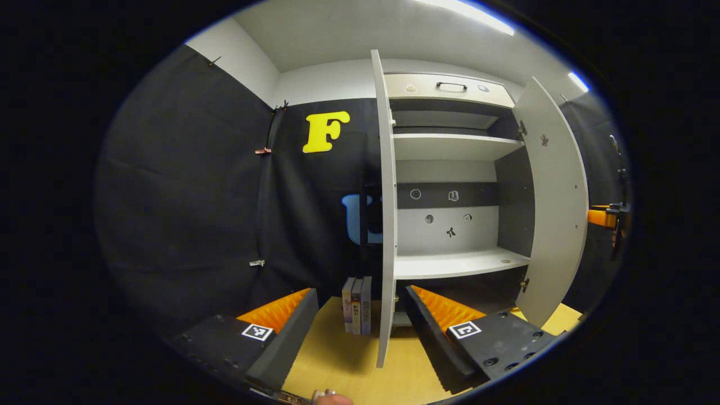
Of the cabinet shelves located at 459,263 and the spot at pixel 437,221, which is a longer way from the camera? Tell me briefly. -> I'd go with the spot at pixel 437,221.
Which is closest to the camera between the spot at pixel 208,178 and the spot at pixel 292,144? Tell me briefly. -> Closer: the spot at pixel 208,178
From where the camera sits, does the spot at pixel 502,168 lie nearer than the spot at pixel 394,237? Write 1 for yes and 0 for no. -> 0
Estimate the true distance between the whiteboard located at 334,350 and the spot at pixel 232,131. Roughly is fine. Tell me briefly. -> I can't spot any whiteboard.
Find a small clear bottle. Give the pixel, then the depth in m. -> I'd need a view that shows the small clear bottle, and this one doesn't.
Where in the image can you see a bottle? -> I'd need a view that shows the bottle, and this one doesn't.
